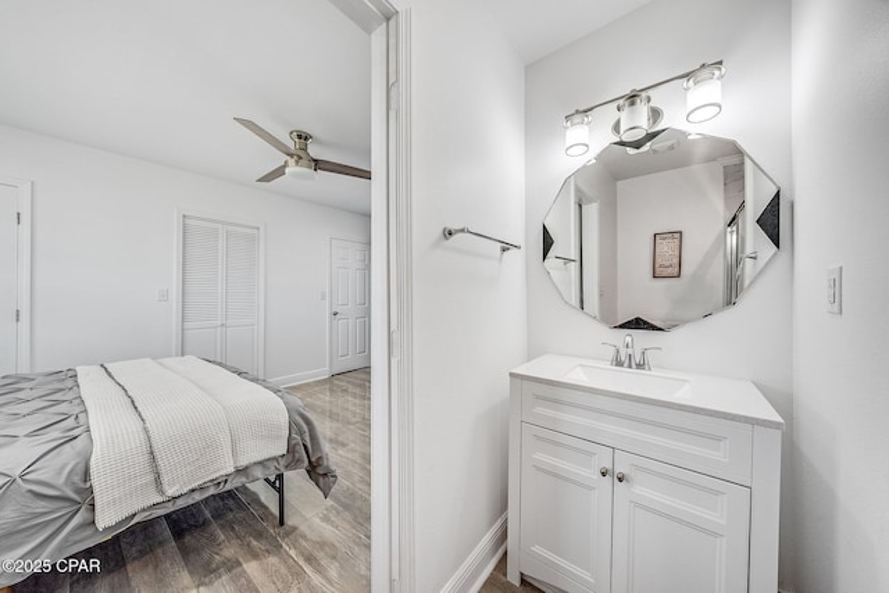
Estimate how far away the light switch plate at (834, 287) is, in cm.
79.6
